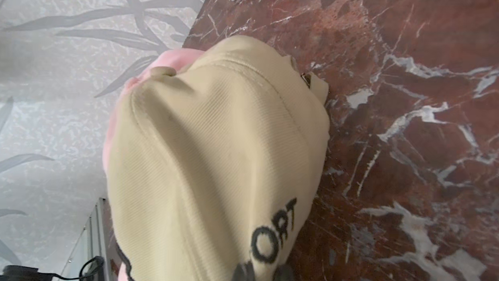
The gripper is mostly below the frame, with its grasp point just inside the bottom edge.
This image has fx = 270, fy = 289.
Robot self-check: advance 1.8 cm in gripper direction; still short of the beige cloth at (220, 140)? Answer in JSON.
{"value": true}

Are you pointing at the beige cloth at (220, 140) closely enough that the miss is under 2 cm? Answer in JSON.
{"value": false}

